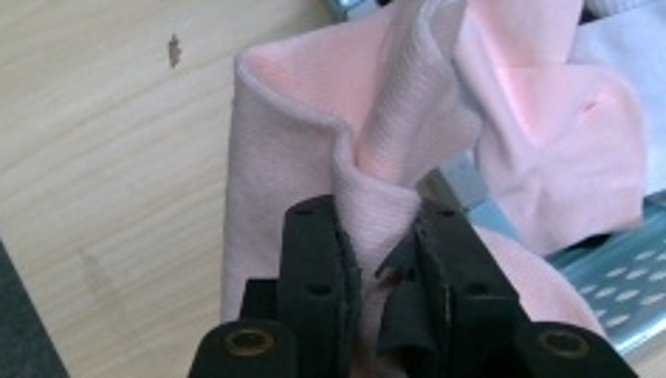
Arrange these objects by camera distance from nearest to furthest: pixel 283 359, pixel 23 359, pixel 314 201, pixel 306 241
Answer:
1. pixel 283 359
2. pixel 306 241
3. pixel 314 201
4. pixel 23 359

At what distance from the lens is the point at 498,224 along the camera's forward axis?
0.670 feet

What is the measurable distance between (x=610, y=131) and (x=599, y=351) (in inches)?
8.73

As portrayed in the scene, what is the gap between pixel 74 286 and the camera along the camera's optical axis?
0.276m

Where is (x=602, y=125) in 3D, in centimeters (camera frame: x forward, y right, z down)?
(26.9, 11.6, -2.7)

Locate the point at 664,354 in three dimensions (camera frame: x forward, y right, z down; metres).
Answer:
(0.284, 0.154, 0.077)

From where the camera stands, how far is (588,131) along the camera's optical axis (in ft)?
0.880

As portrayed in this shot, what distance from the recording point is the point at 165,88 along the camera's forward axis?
0.954 feet

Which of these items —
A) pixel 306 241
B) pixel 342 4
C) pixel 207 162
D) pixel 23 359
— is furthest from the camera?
pixel 23 359

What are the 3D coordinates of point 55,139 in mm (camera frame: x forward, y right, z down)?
(285, -131, -23)

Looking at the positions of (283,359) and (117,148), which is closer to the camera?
(283,359)

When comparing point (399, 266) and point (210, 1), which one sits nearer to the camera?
point (399, 266)

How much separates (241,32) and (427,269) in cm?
23.0

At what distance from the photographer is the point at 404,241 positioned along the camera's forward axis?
0.103 m

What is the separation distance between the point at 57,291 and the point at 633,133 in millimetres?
267

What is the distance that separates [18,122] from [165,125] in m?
0.069

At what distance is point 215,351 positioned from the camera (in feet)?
0.227

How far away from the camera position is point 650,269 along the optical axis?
0.244m

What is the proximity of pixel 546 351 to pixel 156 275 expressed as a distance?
23.4 cm

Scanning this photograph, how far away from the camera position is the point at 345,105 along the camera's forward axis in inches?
4.85

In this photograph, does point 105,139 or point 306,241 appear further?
point 105,139

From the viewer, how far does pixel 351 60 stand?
4.83 inches

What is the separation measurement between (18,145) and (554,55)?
9.68 inches
